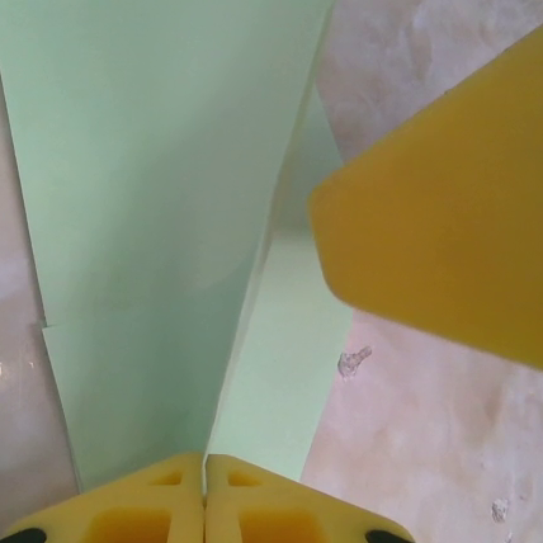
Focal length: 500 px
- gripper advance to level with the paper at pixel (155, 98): 0.058 m
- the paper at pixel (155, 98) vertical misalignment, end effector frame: Up by 0.062 m
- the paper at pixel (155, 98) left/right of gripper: Left
